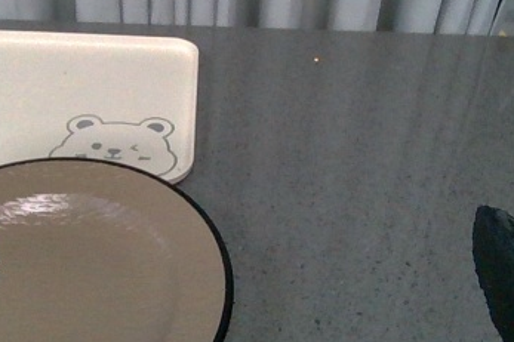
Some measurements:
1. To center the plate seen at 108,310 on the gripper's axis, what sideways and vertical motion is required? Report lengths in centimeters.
Left by 4.8 cm, down by 22.5 cm.
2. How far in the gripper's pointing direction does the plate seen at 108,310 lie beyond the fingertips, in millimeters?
Around 168 mm.
